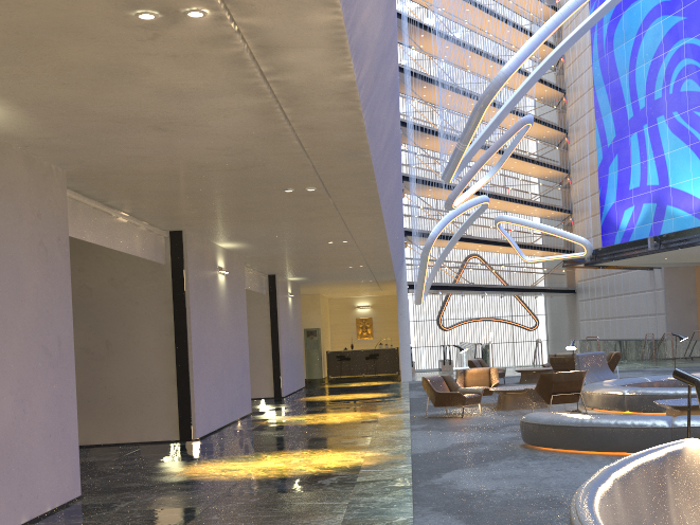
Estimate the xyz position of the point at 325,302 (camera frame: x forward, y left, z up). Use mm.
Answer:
(41449, 1052, -1759)

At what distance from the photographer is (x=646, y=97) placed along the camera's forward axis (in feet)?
122

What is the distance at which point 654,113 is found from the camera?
1440 inches

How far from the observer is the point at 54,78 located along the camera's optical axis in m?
6.90

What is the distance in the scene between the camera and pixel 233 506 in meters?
8.83

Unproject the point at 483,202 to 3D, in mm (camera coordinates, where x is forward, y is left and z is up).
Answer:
(33716, -4809, 2150)

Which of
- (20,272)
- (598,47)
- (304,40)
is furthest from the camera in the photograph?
(598,47)

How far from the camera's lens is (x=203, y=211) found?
44.9 ft

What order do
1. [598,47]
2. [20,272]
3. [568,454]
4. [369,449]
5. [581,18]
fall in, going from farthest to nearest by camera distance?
[581,18] → [598,47] → [369,449] → [568,454] → [20,272]

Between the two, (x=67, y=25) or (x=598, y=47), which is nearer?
(x=67, y=25)

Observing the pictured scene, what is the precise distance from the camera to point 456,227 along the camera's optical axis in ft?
158

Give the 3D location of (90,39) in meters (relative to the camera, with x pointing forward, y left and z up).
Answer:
(6.08, 1.60, 1.38)

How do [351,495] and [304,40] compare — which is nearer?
[304,40]

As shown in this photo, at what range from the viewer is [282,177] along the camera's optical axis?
36.8 ft

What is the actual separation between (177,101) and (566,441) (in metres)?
6.23

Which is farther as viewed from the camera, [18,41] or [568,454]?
[568,454]

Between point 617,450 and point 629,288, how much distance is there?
134 feet

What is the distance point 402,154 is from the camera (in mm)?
44639

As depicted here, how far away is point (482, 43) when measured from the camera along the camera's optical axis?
170 feet

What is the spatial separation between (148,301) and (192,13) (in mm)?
10450

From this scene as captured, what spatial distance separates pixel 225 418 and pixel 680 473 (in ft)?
48.0

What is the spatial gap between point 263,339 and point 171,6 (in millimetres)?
21108

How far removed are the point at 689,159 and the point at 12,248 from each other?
30.2m
